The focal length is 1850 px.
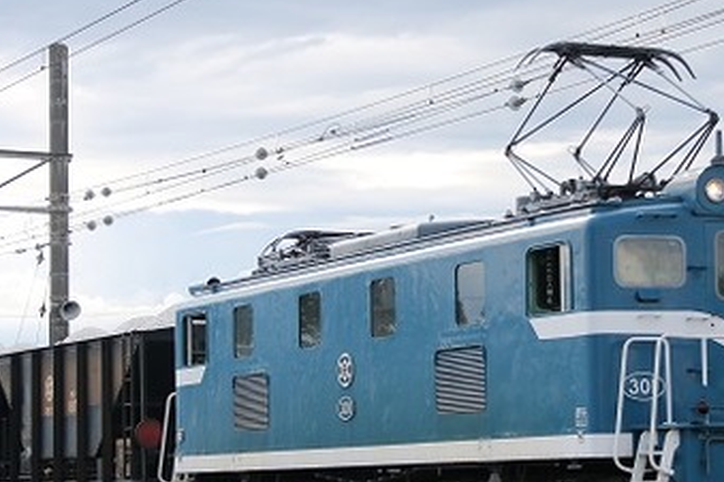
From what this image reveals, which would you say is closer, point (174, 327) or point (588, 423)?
point (588, 423)

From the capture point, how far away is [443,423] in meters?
18.1

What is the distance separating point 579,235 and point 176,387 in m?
8.88

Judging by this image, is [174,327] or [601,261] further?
[174,327]

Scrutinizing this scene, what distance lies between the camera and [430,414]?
1831 cm

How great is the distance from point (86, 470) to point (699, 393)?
1219 centimetres

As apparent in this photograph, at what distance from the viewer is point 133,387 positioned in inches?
1005

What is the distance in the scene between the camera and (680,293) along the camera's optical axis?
16752 mm

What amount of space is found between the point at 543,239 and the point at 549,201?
0.84m

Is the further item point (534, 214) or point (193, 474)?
point (193, 474)

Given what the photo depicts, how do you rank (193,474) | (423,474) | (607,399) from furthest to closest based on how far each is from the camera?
(193,474) → (423,474) → (607,399)

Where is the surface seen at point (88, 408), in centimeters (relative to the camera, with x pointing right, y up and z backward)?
(-393, -241, -2657)

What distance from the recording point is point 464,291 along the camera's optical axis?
1796 cm

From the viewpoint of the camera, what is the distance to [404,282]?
737 inches

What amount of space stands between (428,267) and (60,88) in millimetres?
16153

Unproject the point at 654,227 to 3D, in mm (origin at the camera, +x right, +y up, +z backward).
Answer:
(2630, 122, -16733)

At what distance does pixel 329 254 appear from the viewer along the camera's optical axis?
821 inches

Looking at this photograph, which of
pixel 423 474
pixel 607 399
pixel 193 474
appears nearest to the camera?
pixel 607 399

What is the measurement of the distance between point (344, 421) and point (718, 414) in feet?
14.9

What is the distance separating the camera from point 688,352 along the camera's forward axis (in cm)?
1665

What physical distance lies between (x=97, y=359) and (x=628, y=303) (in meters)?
12.1

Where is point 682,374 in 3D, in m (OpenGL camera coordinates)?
(2.86, -1.19, -16.56)

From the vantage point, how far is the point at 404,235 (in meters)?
19.6
